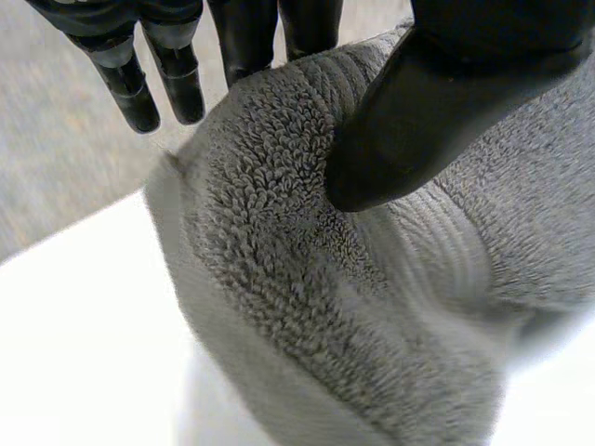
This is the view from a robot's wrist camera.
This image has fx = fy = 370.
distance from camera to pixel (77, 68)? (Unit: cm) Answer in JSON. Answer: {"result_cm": 56.4}
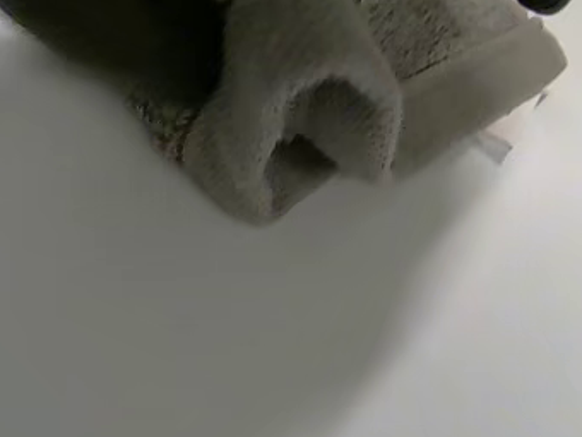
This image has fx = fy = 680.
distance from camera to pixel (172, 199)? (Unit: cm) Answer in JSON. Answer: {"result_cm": 26.2}
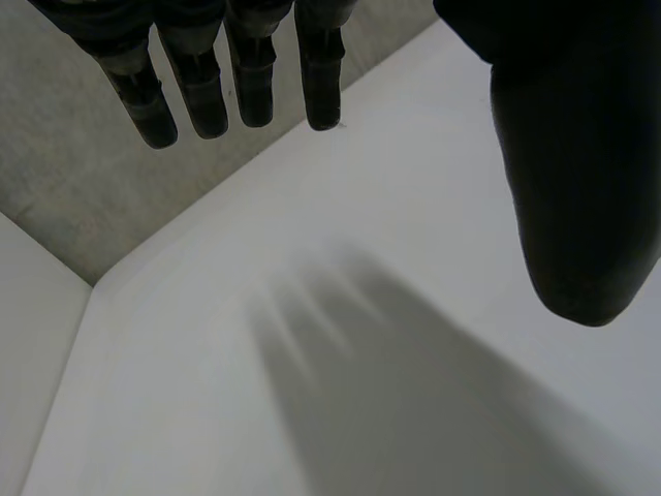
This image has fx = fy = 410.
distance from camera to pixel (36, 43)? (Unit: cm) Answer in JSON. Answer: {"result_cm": 51.3}
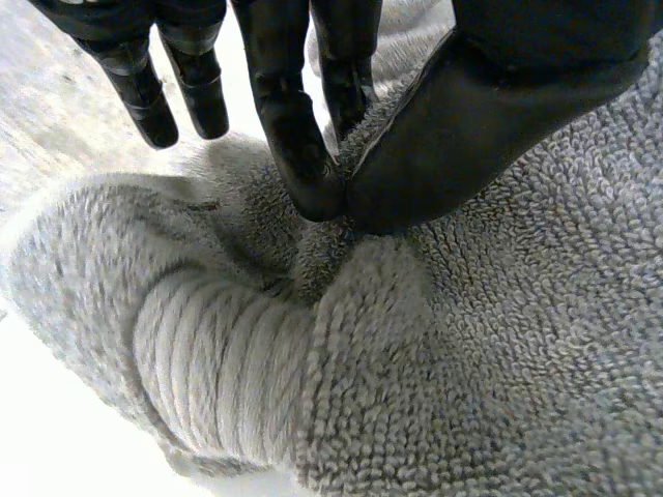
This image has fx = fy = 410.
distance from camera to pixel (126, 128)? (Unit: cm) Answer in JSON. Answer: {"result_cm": 58.4}
